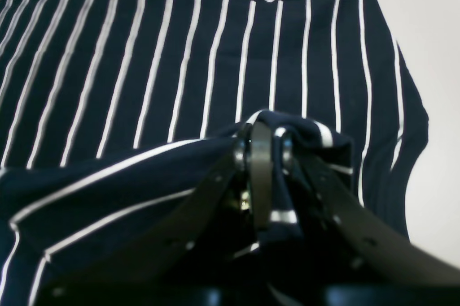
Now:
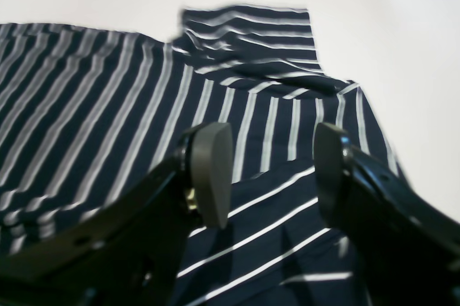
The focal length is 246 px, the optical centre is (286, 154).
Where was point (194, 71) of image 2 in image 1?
out of view
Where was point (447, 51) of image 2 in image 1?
out of view
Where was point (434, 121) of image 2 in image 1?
[455, 13]
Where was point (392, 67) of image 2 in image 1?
out of view
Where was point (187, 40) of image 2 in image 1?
out of view
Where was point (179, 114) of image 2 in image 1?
[138, 34]
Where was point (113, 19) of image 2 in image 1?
out of view
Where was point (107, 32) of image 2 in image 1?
out of view
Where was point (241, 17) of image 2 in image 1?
out of view
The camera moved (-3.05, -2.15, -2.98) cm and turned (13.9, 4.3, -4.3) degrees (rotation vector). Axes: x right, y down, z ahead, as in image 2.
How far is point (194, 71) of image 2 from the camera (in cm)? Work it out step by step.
Same point in image 1: out of view, so can't triangulate
Depth ~ 28.5 cm
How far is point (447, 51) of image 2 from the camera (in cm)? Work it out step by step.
Same point in image 1: out of view, so can't triangulate
Depth ~ 37.5 cm
